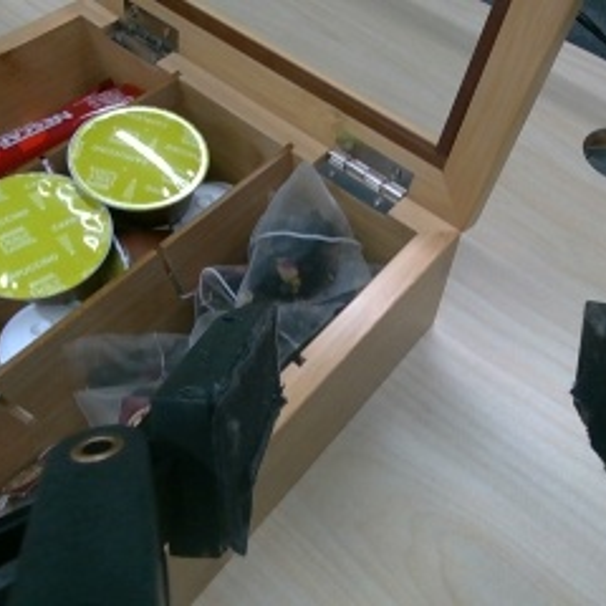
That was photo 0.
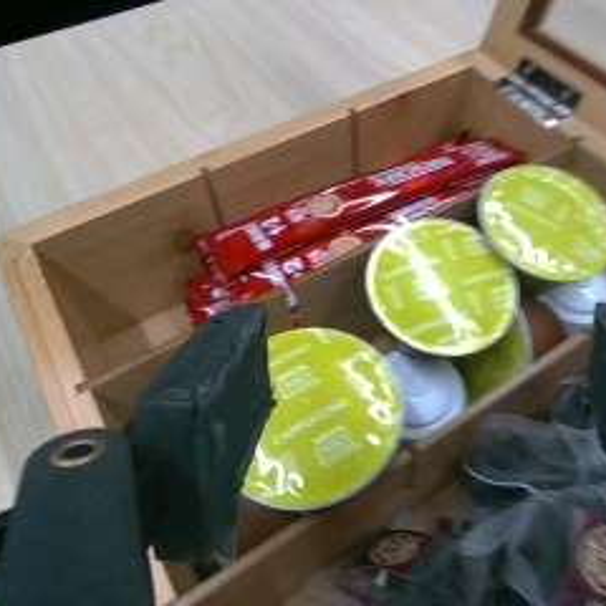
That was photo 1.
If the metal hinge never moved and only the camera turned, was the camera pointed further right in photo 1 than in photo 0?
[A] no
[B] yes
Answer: [A] no
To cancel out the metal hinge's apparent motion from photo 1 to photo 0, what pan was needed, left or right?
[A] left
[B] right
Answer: [A] left
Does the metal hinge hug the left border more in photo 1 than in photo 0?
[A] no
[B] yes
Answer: [A] no
